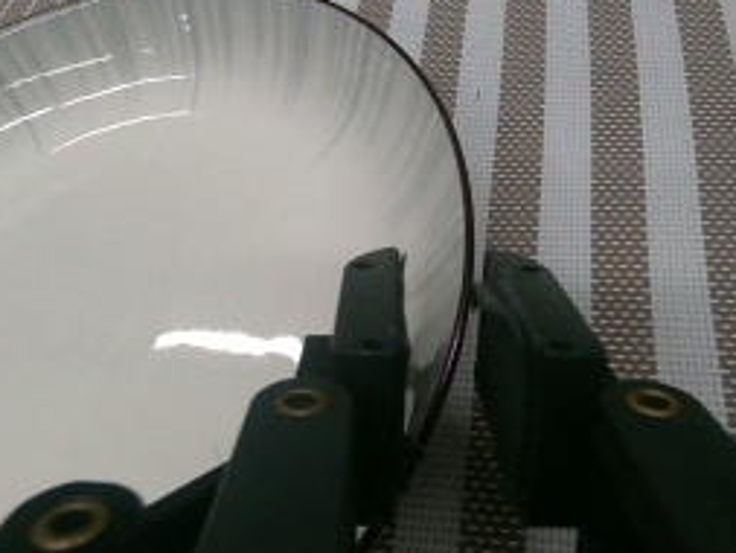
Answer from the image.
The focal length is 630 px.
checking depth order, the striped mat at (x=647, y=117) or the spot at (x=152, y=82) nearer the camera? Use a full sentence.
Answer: Of the two, the striped mat at (x=647, y=117) and the spot at (x=152, y=82), the one nearest the camera is the striped mat at (x=647, y=117).
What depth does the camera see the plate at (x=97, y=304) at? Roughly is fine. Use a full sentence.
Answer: Along the camera's viewing axis, the plate at (x=97, y=304) is 0.16 metres out.
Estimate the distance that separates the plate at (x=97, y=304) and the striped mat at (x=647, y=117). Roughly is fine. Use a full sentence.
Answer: In the real scene, the plate at (x=97, y=304) and the striped mat at (x=647, y=117) are separated by 0.14 metres, point to point.
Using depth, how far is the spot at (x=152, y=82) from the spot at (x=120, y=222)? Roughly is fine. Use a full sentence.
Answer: The straight-line distance between the spot at (x=152, y=82) and the spot at (x=120, y=222) is 0.04 metres.
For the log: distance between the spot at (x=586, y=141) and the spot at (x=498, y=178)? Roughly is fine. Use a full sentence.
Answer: A straight line from the spot at (x=586, y=141) to the spot at (x=498, y=178) would be 0.02 metres long.
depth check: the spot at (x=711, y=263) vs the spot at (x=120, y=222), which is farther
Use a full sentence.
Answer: Out of the spot at (x=711, y=263) and the spot at (x=120, y=222), the one further from the camera is the spot at (x=120, y=222).
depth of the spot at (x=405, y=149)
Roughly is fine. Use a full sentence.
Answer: The spot at (x=405, y=149) lies at roughly 0.13 metres from the camera.
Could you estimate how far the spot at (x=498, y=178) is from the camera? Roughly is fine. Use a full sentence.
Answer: The depth at the spot at (x=498, y=178) is 0.15 metres.
